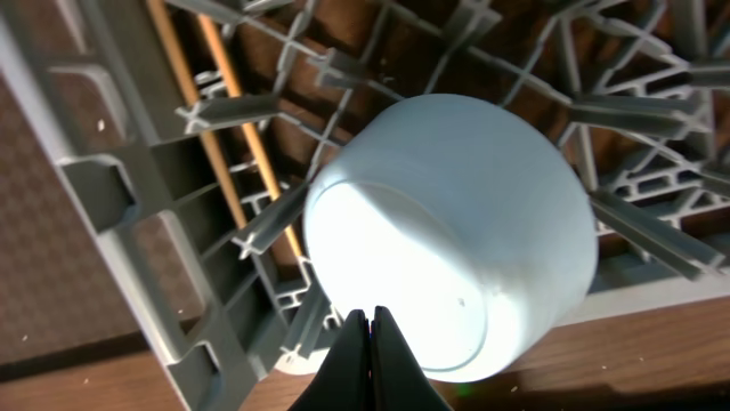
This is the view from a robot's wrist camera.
The real-world distance between the rack at (104, 194) and the light blue bowl at (479, 217) is approximately 15 centimetres.
The z-distance from the camera to the chopsticks at (257, 147) is 21 centimetres.
The camera depth at the rack at (104, 194) is 15 centimetres.
The light blue bowl at (479, 217) has a depth from the camera of 11 centimetres.
